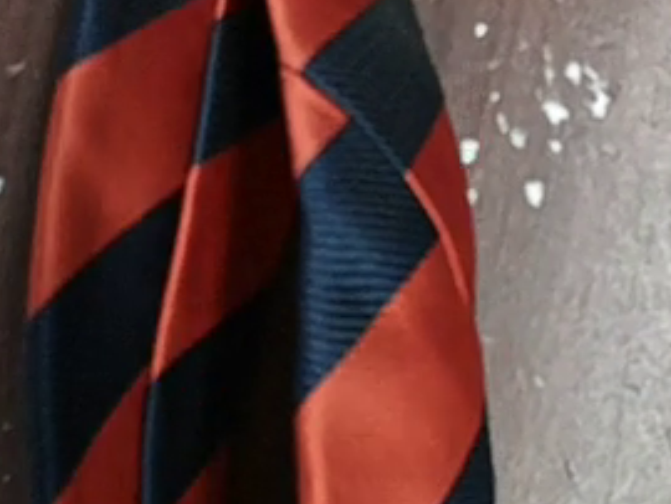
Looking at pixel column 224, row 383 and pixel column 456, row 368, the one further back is pixel column 224, row 383.
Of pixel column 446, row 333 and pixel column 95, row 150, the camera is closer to pixel column 446, row 333.
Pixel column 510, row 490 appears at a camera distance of 13.4 centimeters.
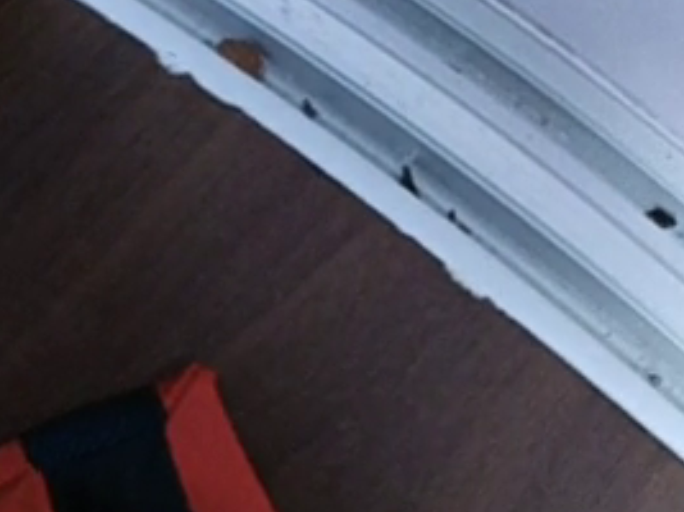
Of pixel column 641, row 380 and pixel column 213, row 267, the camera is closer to pixel column 213, row 267.
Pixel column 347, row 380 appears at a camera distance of 11.2 centimeters.
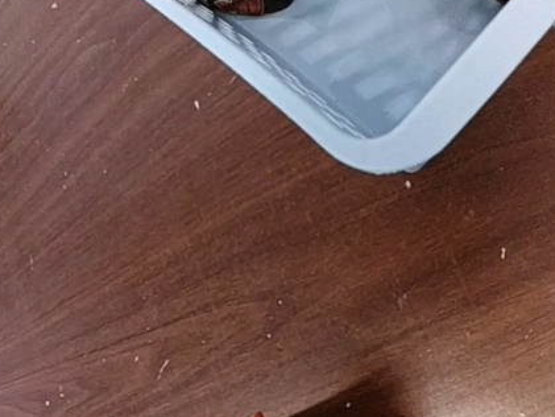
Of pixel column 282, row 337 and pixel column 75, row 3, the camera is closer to pixel column 282, row 337.
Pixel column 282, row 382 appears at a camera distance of 19.5 centimeters.
